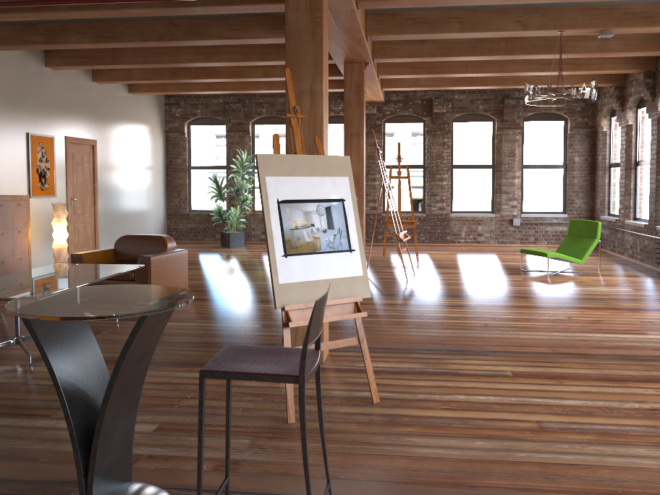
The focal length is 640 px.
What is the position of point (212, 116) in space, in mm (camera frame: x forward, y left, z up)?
(14201, 2627, 2919)

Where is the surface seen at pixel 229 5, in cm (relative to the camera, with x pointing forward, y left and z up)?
(622, 99, 239)

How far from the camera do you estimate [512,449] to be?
134 inches

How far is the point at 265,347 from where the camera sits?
2.64 metres

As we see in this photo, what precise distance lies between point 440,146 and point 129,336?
11.9 meters

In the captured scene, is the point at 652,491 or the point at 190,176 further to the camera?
the point at 190,176

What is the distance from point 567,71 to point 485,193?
415cm

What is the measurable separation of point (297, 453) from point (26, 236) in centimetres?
662

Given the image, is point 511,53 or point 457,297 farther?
point 511,53

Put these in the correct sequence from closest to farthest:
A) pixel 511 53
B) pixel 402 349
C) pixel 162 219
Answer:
pixel 402 349, pixel 511 53, pixel 162 219

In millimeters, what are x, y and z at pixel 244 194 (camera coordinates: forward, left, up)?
(13643, 1830, 1137)

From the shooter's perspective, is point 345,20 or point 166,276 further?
point 166,276

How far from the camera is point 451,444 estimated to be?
11.3 feet

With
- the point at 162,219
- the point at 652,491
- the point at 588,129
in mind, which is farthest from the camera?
the point at 162,219

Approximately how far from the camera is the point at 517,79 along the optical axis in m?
11.5

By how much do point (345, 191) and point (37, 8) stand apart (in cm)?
436

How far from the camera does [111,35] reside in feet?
25.9

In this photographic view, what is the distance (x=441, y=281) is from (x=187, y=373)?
5.00m

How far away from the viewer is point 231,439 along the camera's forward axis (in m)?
3.52

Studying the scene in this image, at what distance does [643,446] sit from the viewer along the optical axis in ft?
11.3

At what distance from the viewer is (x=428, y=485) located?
299 centimetres

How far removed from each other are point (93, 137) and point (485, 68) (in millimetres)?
6761

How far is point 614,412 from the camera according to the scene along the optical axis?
391cm
